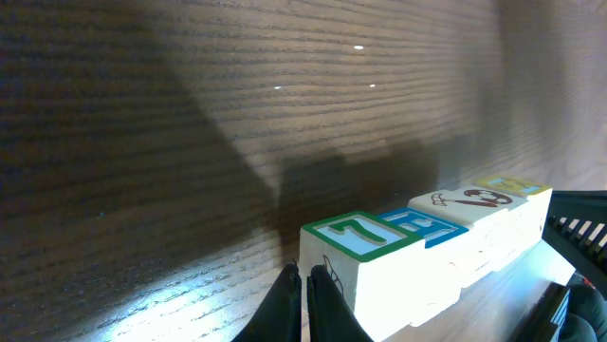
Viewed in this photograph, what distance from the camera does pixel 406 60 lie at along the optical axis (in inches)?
5.91

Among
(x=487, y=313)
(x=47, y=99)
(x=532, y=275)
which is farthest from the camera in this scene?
(x=532, y=275)

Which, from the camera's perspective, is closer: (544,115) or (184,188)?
(184,188)

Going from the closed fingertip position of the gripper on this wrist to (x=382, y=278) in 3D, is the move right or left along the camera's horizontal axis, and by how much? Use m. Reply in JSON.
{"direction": "right", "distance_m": 0.025}

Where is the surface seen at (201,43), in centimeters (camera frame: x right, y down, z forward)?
(-3.0, -3.7, 8.7)

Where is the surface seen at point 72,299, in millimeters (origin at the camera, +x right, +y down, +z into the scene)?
(-59, 32, 77)

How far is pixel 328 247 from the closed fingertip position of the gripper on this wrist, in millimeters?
13

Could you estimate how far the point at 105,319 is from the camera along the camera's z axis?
83 mm

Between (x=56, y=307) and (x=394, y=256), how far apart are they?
9.2 centimetres

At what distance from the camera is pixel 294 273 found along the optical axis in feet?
0.29

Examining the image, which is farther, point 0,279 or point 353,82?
point 353,82

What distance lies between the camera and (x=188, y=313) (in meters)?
0.10

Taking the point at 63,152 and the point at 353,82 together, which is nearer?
the point at 63,152

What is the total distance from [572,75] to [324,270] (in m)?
0.43

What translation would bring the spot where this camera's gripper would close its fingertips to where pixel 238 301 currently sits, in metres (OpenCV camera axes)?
(-0.023, 0.013, 0.015)

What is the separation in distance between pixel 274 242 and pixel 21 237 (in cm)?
7.2

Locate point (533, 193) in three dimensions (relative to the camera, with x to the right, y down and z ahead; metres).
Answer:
(0.116, 0.011, 0.156)

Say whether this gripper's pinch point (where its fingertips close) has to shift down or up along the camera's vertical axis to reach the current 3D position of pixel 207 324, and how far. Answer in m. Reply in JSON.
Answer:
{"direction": "down", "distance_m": 0.018}

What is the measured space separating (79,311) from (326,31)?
0.12 metres

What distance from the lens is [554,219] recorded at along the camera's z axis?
0.18m

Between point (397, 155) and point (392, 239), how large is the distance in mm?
65

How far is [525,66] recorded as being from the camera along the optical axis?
0.26 metres

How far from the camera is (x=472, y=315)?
272mm

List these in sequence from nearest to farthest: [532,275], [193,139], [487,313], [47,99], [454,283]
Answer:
[47,99], [193,139], [454,283], [487,313], [532,275]

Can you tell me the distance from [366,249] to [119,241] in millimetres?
71

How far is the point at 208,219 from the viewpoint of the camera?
9.8 cm

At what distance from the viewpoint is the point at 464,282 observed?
0.410ft
